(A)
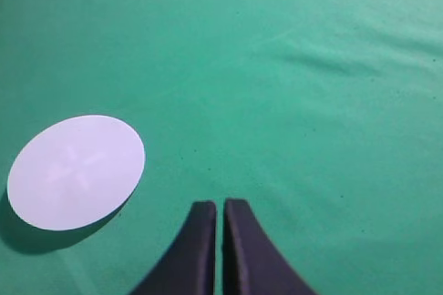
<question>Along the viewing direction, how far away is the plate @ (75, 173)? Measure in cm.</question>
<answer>38.7</answer>
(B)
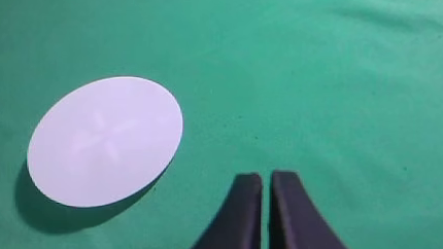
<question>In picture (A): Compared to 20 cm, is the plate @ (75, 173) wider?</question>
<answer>No</answer>
